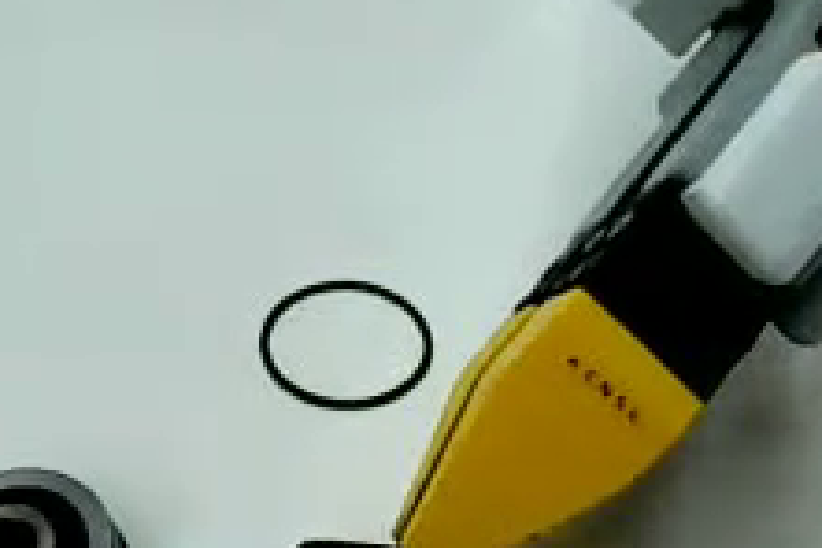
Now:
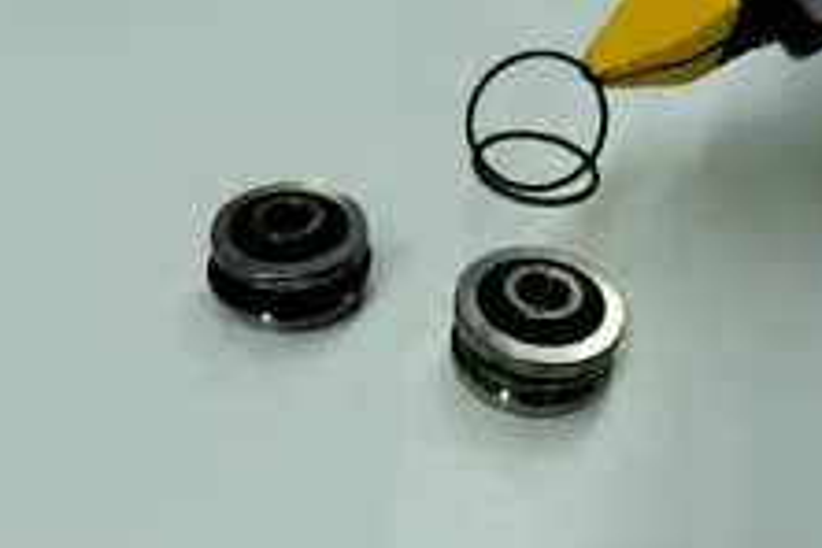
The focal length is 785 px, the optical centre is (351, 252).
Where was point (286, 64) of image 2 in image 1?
[26, 219]
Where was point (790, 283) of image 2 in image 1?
[698, 467]
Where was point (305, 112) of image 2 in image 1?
[47, 300]
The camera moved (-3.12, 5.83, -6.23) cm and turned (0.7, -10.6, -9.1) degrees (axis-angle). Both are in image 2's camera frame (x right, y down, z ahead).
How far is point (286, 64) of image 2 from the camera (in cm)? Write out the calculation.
Same point in image 1: (26, 219)
Lens distortion: too large to triangulate
Estimated depth ≈ 32.3 cm
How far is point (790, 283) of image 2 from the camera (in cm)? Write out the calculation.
Same point in image 1: (698, 467)
Lens distortion: too large to triangulate
Estimated depth ≈ 21.3 cm
